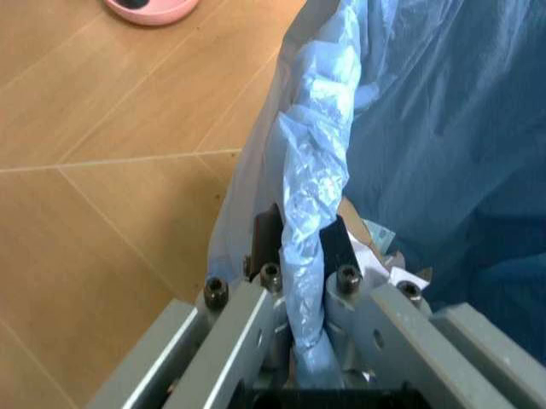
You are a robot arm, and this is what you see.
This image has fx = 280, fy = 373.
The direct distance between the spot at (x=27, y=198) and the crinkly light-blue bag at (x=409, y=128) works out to 47.8 cm.
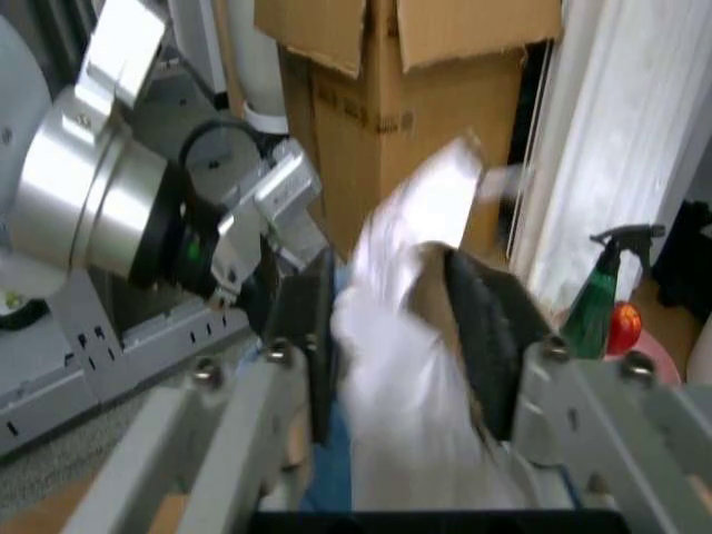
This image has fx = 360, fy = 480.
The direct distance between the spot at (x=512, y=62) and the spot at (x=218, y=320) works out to 67.3 cm.
